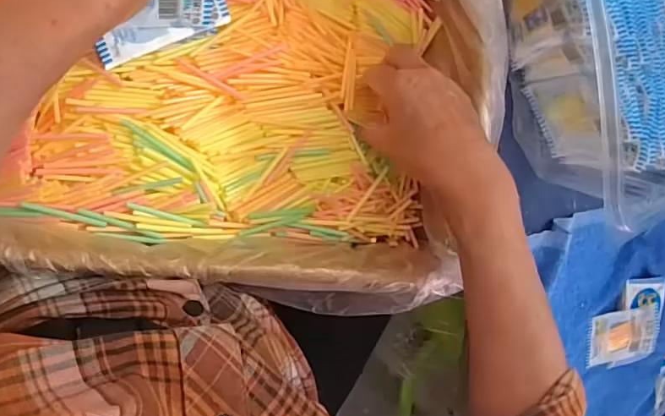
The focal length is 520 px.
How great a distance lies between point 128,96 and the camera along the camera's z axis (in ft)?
1.123

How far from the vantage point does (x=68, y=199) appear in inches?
12.31

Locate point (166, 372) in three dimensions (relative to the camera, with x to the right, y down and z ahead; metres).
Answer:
(-0.073, 0.074, 0.217)

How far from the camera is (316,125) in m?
0.413

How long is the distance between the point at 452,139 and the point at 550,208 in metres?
0.220

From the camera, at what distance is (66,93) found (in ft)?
1.042

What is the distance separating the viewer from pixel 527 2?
383 mm

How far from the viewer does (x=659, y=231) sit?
556mm

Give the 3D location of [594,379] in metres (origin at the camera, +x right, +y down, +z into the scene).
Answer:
(0.345, 0.208, 0.580)

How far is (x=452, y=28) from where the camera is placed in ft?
1.327

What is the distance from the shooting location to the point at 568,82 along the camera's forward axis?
0.406 m

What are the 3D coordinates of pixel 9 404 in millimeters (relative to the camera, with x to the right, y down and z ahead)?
(-126, 79, 167)

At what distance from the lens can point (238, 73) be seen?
375mm
